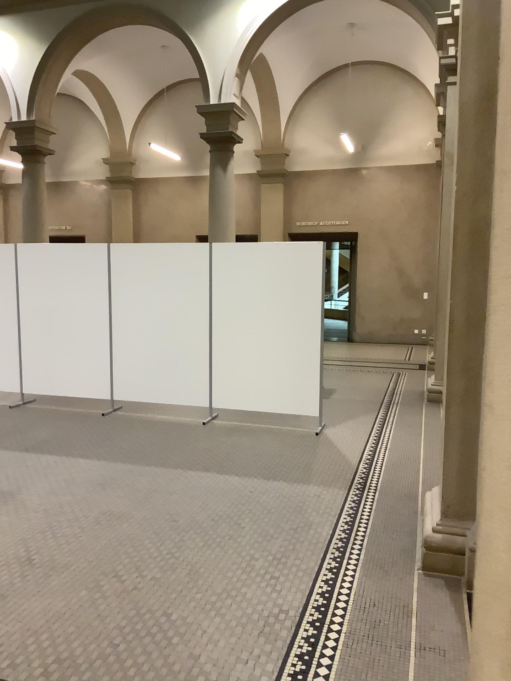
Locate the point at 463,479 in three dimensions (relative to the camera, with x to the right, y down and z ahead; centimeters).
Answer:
(111, 78, 302)

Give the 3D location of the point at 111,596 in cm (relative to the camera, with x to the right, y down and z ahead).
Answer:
(-70, 128, 277)

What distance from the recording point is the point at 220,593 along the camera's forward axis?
2.81 m

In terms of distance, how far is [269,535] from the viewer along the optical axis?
344 centimetres

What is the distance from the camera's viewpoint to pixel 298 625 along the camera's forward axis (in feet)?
8.43

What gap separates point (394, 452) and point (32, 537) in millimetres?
2944

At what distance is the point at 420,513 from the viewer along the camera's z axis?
11.5ft

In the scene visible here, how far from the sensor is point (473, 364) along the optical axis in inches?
123

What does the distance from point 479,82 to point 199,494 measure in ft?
10.2

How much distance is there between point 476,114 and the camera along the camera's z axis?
297 centimetres

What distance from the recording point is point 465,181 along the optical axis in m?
3.08

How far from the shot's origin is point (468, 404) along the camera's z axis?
3.12 m

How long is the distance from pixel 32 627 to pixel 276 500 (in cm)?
183

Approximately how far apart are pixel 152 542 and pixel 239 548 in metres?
0.52

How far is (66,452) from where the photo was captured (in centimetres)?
477

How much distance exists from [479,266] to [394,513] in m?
1.73

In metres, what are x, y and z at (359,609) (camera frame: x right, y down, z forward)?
(0.50, 1.31, 2.68)
